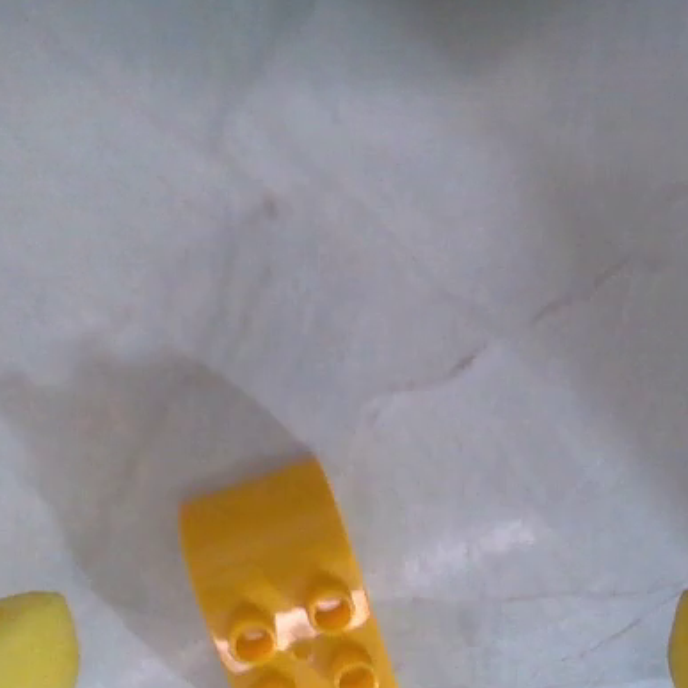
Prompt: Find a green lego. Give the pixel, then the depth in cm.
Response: The camera can't see the green lego from here.

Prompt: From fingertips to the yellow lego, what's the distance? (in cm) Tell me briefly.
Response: From the end effector fingertips to the yellow lego it is 4.8 centimeters.

